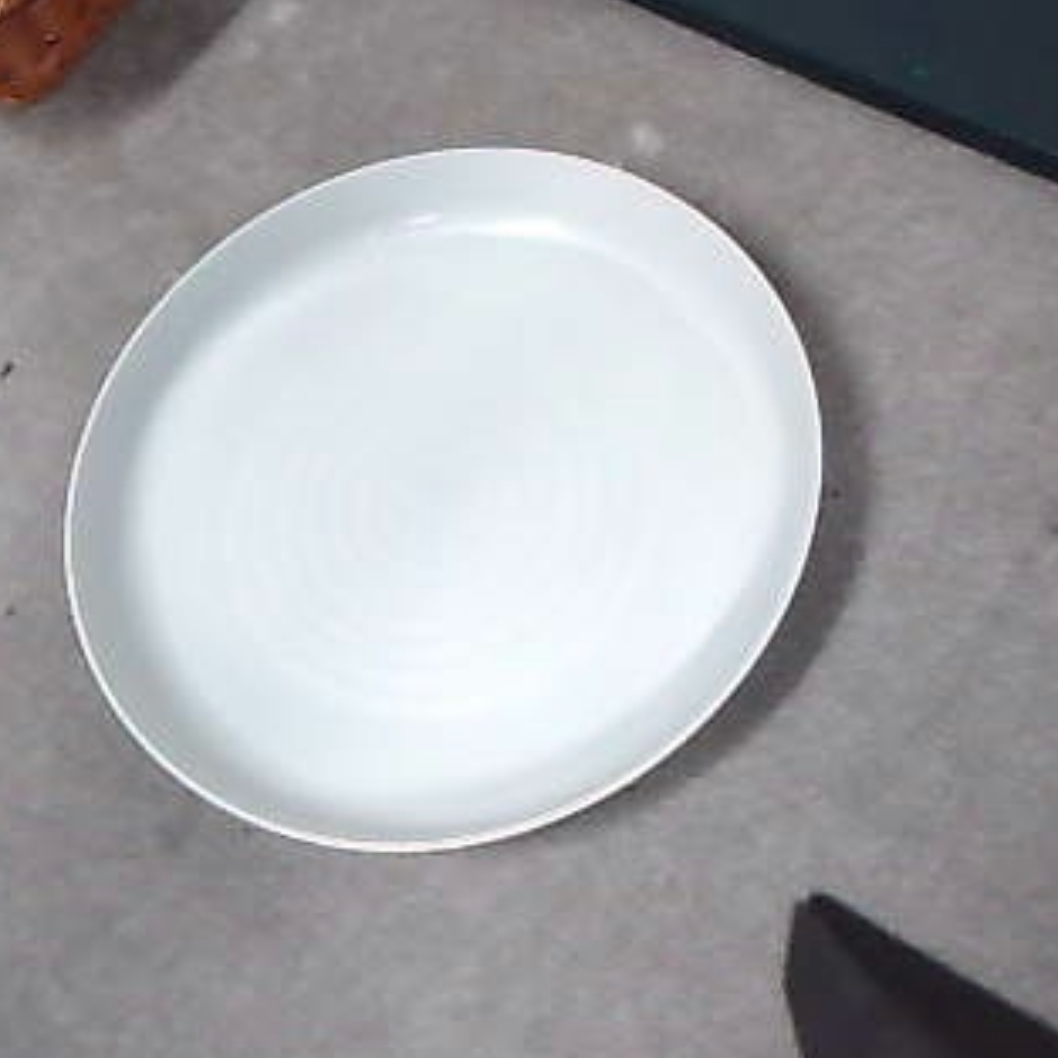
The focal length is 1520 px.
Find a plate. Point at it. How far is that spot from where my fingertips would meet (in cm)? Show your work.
Where the fingertips would meet: pixel (319, 949), depth ~ 12.3 cm
Plate: pixel (451, 468), depth ~ 38.1 cm
Ahead = object depth - fingertip depth = 38.1 - 12.3 = 25.8 cm
Right of the fingertips ~ 3.5 cm
Down from the fingertips ~ -5.9 cm
Distance = sqrt(ahead**2 + right**2 + down**2) = sqrt(25.8**2 + 3.5**2 + (-5.9)**2) = 26.7 cm
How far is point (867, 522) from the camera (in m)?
0.346
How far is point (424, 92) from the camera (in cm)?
43.3
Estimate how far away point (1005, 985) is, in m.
0.303
